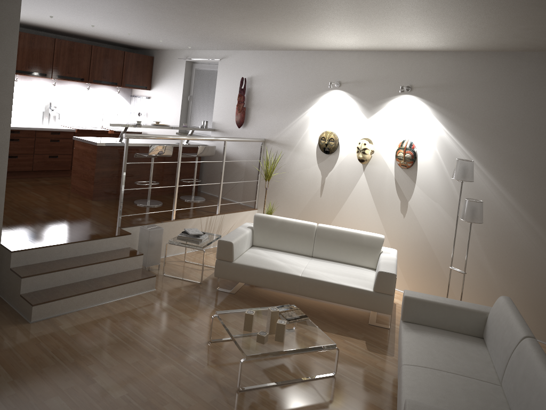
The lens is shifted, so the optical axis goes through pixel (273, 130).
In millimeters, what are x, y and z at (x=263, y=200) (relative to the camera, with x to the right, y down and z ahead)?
(-137, 1040, 6869)

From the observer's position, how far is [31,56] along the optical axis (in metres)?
7.11

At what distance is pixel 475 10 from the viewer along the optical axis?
3315 millimetres

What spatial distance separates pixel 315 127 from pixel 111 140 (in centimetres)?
293

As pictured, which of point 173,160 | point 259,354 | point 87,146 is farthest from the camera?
point 173,160

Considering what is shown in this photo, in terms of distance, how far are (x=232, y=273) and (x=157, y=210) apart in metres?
1.91

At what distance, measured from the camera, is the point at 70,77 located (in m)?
7.59

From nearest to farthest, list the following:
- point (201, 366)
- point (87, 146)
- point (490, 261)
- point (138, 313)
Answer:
1. point (201, 366)
2. point (138, 313)
3. point (490, 261)
4. point (87, 146)

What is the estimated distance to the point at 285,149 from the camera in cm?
664

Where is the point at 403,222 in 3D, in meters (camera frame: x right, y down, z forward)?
(1.52, 1.08, 5.46)

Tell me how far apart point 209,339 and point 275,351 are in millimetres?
791

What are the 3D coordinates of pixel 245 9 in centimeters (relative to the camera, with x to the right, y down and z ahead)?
(-25, -108, 418)

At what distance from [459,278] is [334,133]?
2.24 meters

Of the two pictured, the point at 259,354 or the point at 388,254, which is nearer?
the point at 259,354

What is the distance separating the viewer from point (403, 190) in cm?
547

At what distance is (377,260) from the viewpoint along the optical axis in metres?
4.91

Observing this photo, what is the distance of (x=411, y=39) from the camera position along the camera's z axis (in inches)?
185

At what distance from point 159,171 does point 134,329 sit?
3394mm

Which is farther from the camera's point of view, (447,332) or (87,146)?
(87,146)

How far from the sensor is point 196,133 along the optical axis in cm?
813

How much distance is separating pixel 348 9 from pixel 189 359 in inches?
117

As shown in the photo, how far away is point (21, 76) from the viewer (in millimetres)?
7620
